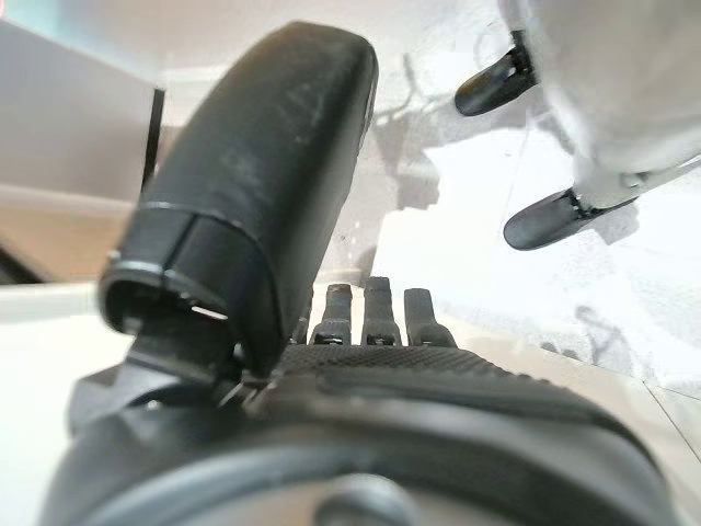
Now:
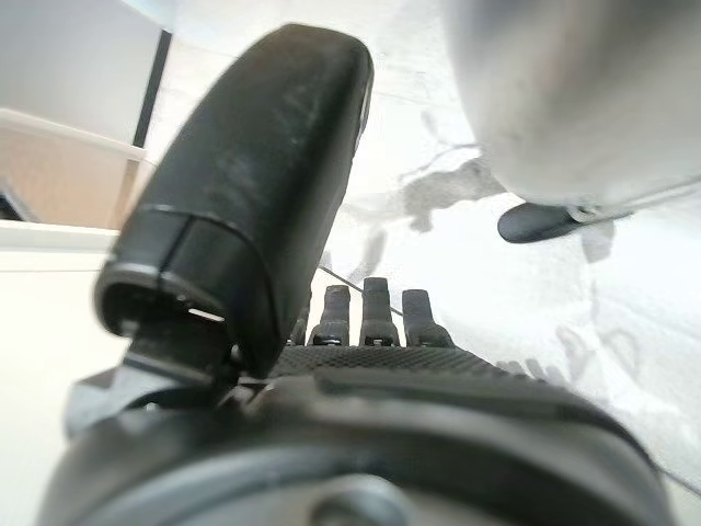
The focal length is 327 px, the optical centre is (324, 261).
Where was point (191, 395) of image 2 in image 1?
on the gripper
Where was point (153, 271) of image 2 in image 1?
on the gripper
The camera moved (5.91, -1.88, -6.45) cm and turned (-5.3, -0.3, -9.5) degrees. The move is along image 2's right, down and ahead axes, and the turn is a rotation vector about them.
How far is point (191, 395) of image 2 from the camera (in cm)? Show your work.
Match in image 1: it moves with the camera, so can't triangulate
Depth by eye ≈ 5.5 cm
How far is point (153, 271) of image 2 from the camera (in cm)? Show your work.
Match in image 1: it moves with the camera, so can't triangulate
Depth by eye ≈ 4.8 cm
